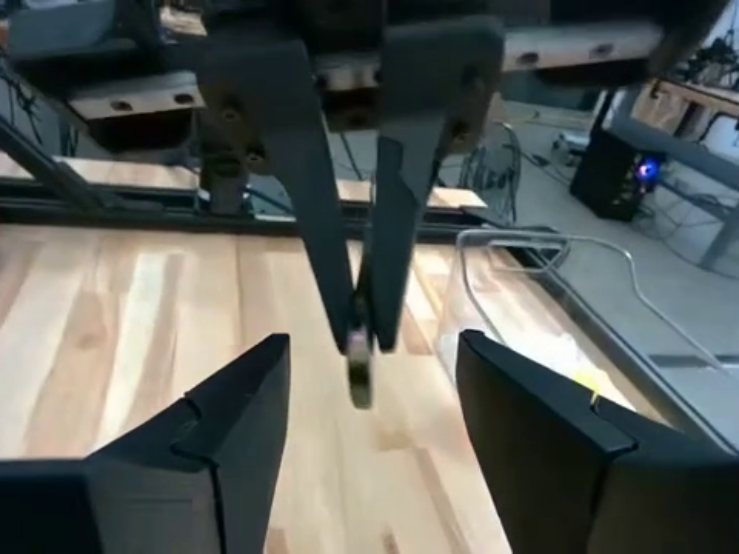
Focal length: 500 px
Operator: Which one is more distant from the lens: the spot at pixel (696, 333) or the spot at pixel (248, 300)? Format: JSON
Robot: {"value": "spot at pixel (696, 333)"}
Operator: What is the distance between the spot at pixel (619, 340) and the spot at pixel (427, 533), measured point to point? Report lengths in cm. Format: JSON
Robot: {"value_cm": 30.2}
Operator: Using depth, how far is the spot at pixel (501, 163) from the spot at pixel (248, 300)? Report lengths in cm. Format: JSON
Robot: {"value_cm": 241.8}
